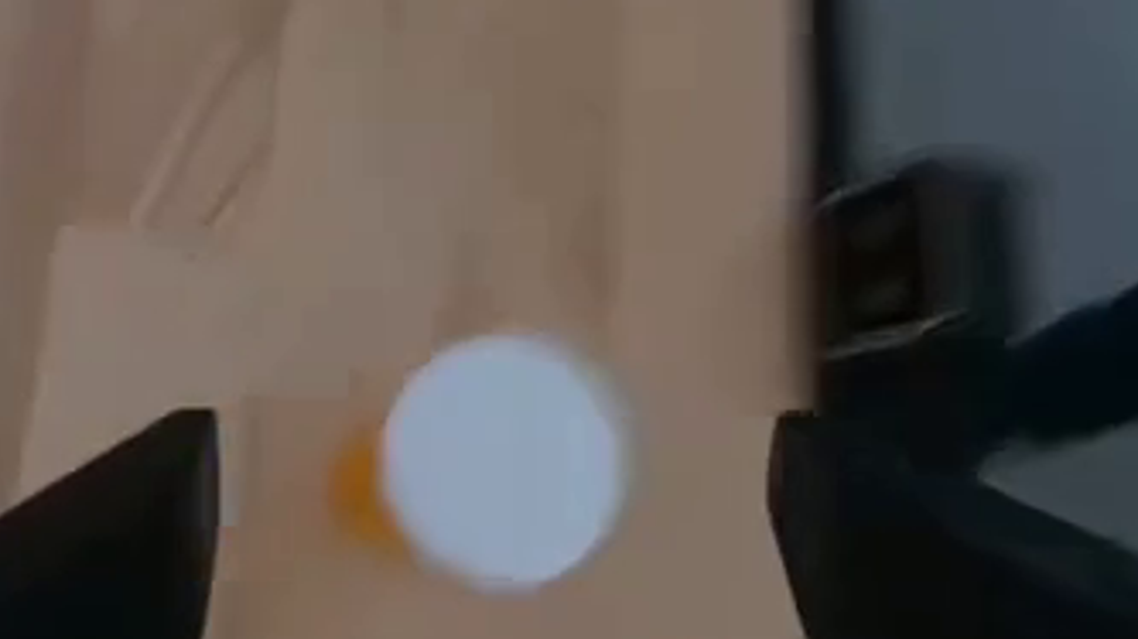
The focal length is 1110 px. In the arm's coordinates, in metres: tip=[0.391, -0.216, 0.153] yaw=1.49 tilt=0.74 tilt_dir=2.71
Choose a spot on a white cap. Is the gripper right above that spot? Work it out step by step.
White cap: at (507, 439)
Where the gripper would land: (254, 582)
Offset right in the image ~ 0.034 m
Offset up in the image ~ 0.021 m
Image right, in the arm's axes = (cos(yaw), sin(yaw)) = (cos(1.49), sin(1.49)) = (0.081, 0.997)
Image up, in the arm's axes = (-sin(yaw), cos(yaw)) = (-0.997, 0.081)
Move = offset right * image right + offset up * image up = 0.034 * (0.081, 0.997) + 0.021 * (-0.997, 0.081) = (-0.018, 0.036) m
New position = tip + move = (0.391, -0.216) + (-0.018, 0.036) = (0.373, -0.180) m
Length of the move = sqrt((-0.018)**2 + 0.036**2) = 0.040 m
Lined up (within 0.02 m)? 0.040 >= 0.02, so no
